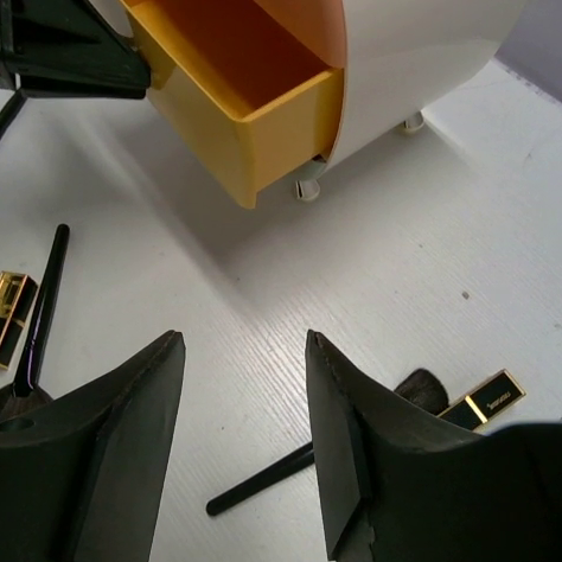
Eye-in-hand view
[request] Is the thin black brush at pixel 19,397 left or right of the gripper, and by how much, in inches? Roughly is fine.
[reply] The left/right gap between the gripper fingers and the thin black brush at pixel 19,397 measures 7 in left.
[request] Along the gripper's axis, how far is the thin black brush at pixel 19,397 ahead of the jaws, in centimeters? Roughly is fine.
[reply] The along-axis distance from the fingertips to the thin black brush at pixel 19,397 works out to 8 cm.
